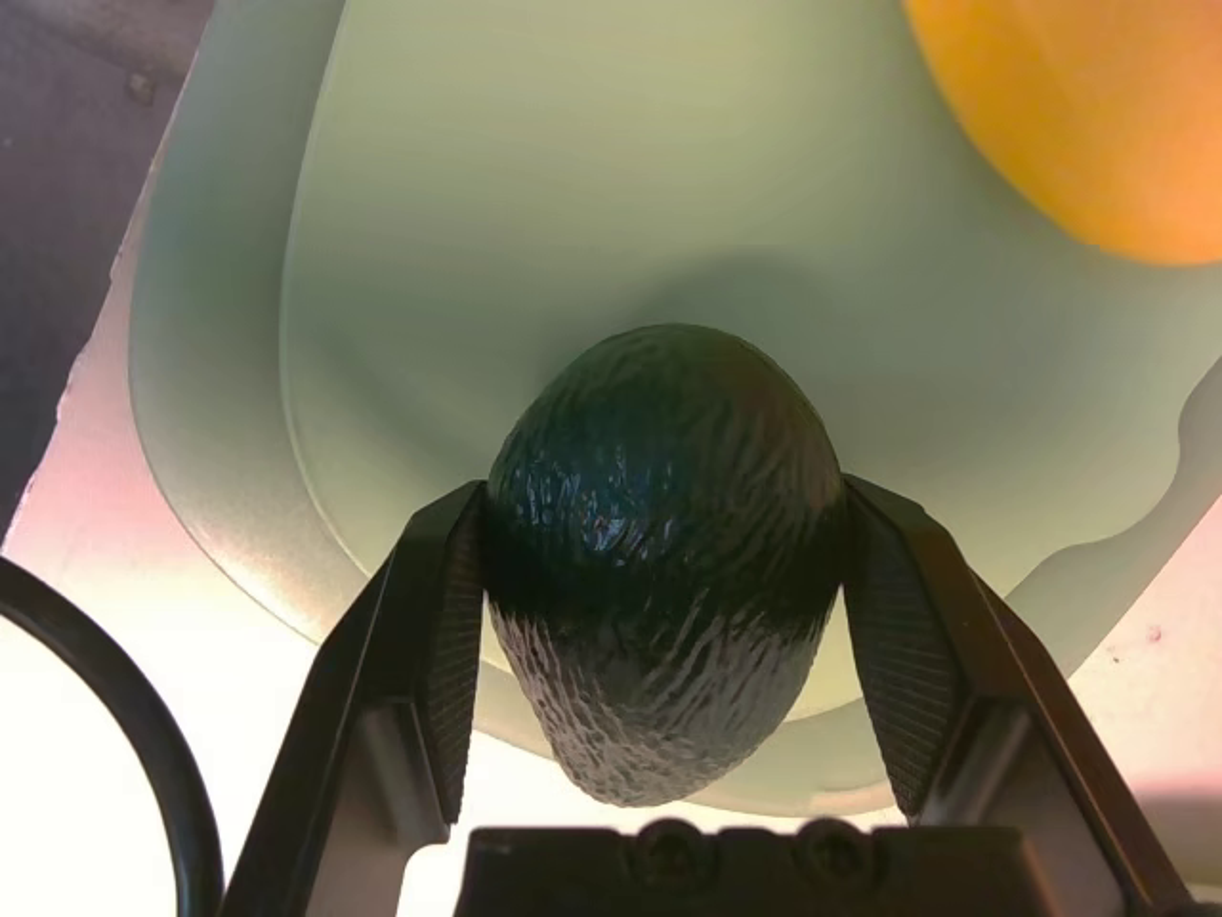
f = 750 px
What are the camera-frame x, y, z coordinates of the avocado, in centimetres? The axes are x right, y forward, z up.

(0.8, 9.8, -0.9)

